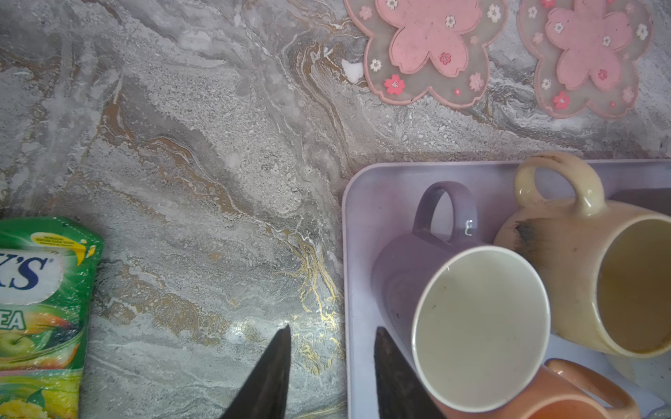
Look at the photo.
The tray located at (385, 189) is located 14.0 centimetres from the end effector's fingertips.
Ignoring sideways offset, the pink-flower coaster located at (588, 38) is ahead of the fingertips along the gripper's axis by 21.6 centimetres.
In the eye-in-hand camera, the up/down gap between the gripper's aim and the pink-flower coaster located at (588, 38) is 12.2 centimetres up.
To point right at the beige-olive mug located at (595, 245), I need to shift 15.9 centimetres to the right and 0.5 centimetres up.
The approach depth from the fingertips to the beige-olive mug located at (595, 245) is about 5.3 centimetres.
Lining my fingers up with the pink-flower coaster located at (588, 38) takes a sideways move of 25.9 centimetres to the right.
